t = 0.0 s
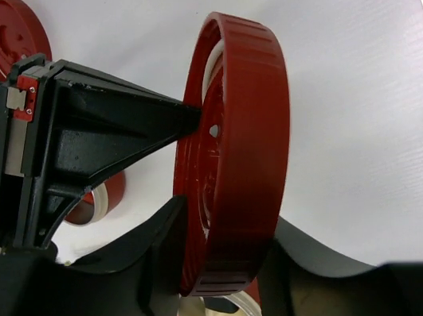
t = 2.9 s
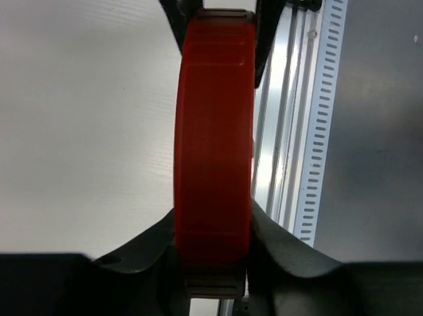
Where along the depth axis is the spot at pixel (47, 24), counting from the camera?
13.1 inches
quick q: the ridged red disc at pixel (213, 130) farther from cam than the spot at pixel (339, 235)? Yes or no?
no
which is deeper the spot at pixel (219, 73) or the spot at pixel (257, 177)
the spot at pixel (257, 177)
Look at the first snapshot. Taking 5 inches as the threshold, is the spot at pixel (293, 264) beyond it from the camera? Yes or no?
no
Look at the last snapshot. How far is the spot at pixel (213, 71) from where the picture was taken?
3.4 inches
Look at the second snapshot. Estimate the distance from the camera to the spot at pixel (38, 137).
13.3 inches
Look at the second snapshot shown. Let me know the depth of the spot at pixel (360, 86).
18.6 inches
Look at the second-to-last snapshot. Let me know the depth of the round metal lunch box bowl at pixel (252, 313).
12.5 inches
